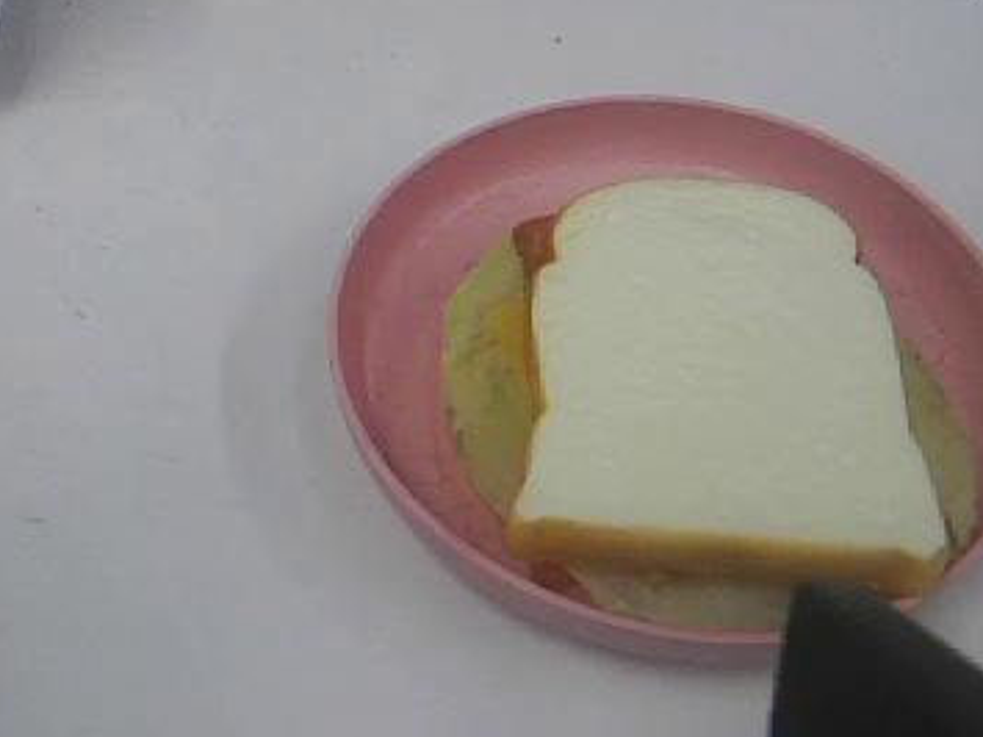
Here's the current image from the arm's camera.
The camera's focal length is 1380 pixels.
> Which direction, left or right, aligns the end effector with the round pink plate seen at (397,314)?
Pretty sure it's right.
> Does the end effector need a leftward or rightward shift to align with the sandwich seen at (724,383)?
The sandwich seen at (724,383)? right.
> With 20 cm more along my pointing direction, would I still be short of the sandwich seen at (724,383)? Answer yes or no.
yes
> How far ahead of the fingertips, in the direction they point, is the round pink plate seen at (397,314)?
The round pink plate seen at (397,314): 32.2 cm.
